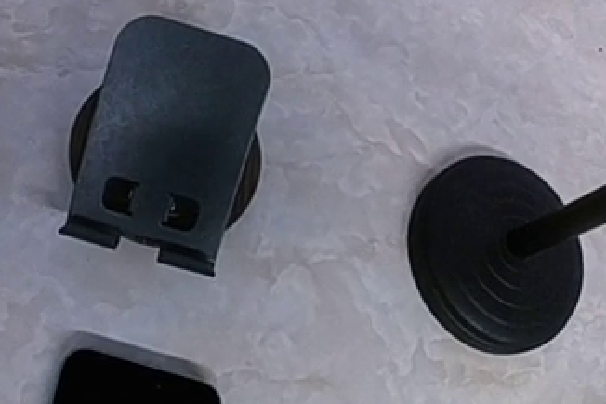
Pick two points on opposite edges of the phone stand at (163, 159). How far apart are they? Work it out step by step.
Real span ≈ 9.5 cm
Opposite edges: (140, 243), (200, 30)
Apparent span = sqrt((200 - 140)^2 + (243 - 30)^2) = 221 px
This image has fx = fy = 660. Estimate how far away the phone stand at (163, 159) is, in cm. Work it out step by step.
Depth = focal length * real span / apparent span = 660 * 9.5 / 221 = 28.4 cm
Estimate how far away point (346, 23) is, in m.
0.39
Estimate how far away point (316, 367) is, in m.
0.30
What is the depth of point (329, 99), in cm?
36.0
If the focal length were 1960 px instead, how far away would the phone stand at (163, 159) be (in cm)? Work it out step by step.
Depth = focal length * real span / apparent span = 1960 * 9.5 / 221 = 84.3 cm
